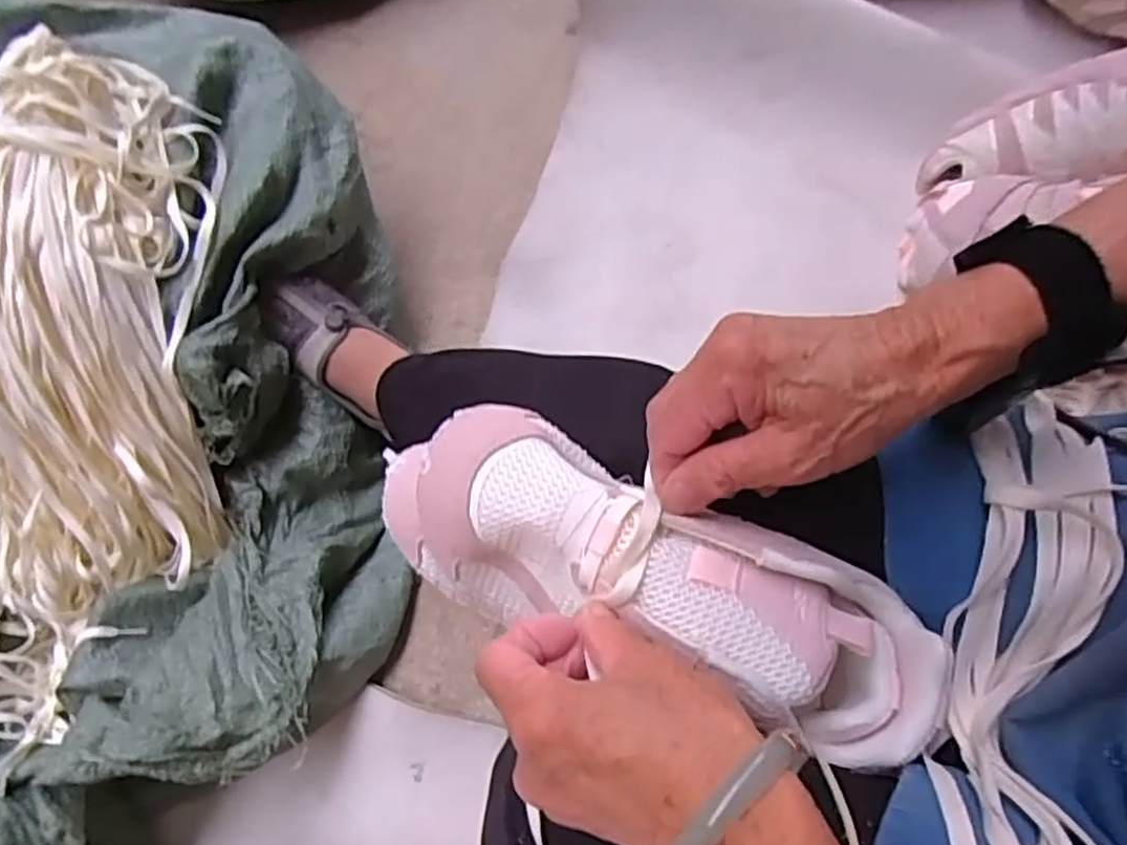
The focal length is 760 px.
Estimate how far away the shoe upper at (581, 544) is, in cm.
34.4
